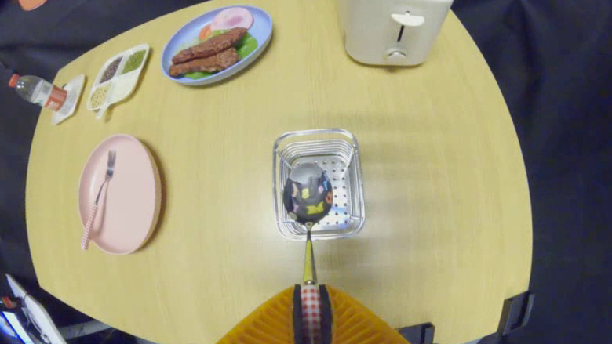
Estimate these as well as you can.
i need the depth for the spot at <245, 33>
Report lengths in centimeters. 35.2 cm
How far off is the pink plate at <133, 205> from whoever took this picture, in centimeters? 32.8 cm
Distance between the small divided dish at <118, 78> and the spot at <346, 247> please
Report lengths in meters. 0.553 m
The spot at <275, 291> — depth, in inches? 11.4 in
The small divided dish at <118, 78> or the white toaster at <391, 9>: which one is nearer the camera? the white toaster
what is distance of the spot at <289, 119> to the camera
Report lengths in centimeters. 34.0 cm
